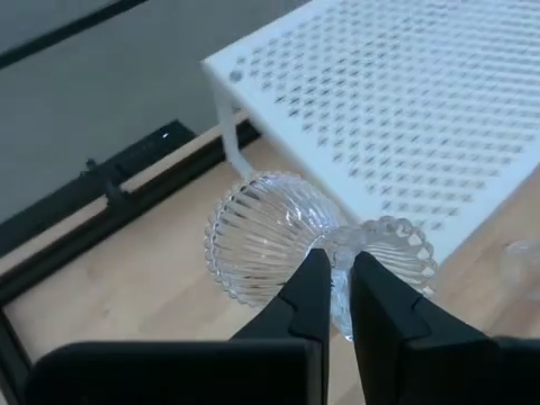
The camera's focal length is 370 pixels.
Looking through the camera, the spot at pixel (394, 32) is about 319 mm away.
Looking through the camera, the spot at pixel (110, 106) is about 1501 mm away.
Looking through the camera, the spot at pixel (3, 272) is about 382 mm away.
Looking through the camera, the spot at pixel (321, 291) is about 76 mm away.
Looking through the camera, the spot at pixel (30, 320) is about 376 mm away.
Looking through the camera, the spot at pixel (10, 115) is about 1487 mm away.
